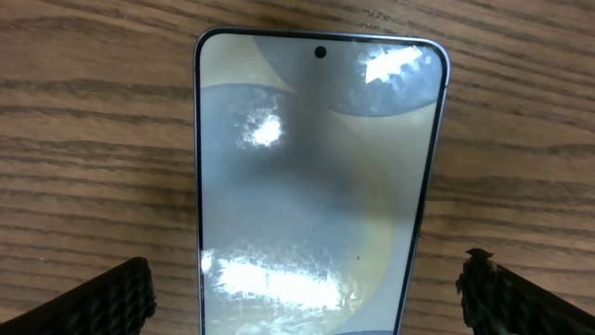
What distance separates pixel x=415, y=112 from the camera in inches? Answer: Roughly 3.7 in.
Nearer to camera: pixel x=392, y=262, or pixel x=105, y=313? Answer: Pixel x=105, y=313.
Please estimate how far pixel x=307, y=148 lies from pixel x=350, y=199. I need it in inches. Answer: Roughly 0.9 in.
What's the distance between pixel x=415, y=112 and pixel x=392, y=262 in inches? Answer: Roughly 2.1 in.
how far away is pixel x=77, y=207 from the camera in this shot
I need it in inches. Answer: Roughly 4.5 in.
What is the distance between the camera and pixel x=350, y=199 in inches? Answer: Roughly 4.1 in.
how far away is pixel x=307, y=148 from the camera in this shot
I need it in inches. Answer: Roughly 3.9 in.
